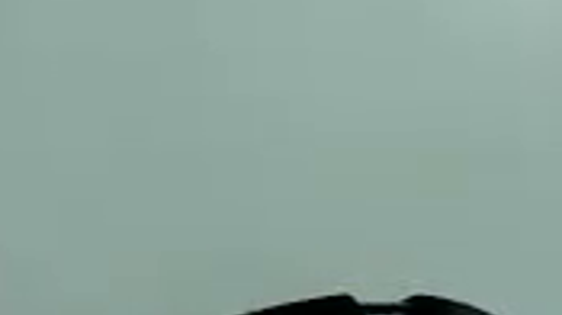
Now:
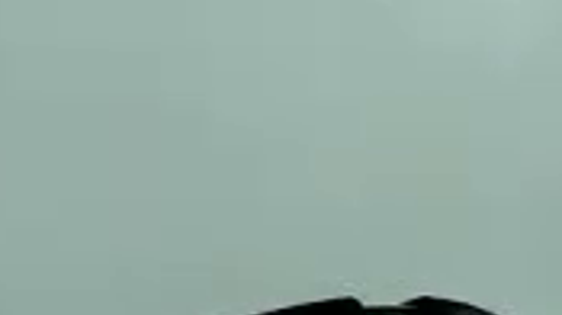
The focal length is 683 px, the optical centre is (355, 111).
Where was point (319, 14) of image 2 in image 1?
[334, 22]
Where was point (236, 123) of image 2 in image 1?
[249, 129]
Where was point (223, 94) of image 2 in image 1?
[236, 100]
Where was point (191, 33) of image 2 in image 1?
[206, 40]
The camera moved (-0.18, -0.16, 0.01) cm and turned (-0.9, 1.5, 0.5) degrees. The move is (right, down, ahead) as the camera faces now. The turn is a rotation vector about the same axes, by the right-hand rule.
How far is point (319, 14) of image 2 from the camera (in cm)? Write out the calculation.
Same point in image 1: (334, 22)
Lens distortion: small
Corrected for the turn = (334, 22) rotated by (0.9, -1.5, -0.5) degrees = (315, 11)
Disparity in x = 315 − 319 = -4 px, too small to triangulate
Estimated depth ≈ 36.3 cm
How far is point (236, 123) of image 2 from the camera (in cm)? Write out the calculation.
Same point in image 1: (249, 129)
Lens distortion: small
Corrected for the turn = (249, 129) rotated by (0.9, -1.5, -0.5) degrees = (231, 119)
Disparity in x = 231 − 236 = -5 px, too small to triangulate
Estimated depth ≈ 27.1 cm
